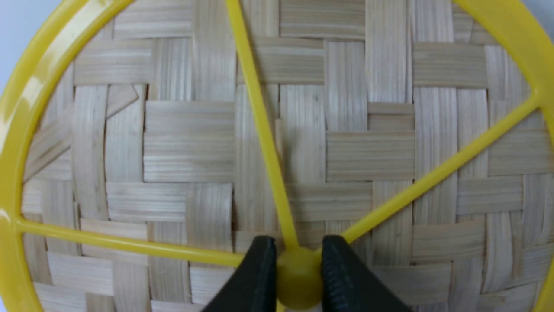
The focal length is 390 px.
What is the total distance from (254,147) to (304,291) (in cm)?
4.4

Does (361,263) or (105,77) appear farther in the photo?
(105,77)

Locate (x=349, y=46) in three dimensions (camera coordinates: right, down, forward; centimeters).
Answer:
(2.0, -3.7, 12.5)

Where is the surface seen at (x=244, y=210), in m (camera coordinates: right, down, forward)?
(-0.012, 0.014, 0.119)

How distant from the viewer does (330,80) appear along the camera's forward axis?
0.124 metres

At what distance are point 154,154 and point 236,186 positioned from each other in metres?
0.027

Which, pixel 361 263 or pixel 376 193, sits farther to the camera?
pixel 376 193

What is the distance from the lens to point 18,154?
0.127m

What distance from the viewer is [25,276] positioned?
0.421ft

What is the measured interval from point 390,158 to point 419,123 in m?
0.015

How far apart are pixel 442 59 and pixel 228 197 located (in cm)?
8.2

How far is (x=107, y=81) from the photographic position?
0.125 metres

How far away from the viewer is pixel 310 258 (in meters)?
0.111

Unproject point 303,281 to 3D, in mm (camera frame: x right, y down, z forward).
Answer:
(5, 32, 106)

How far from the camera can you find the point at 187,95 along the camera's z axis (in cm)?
12.2

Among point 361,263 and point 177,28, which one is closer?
point 361,263

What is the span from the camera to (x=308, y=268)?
10.8cm

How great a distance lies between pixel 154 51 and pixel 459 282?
0.122 m

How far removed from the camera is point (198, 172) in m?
0.119

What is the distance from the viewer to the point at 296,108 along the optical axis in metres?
0.123
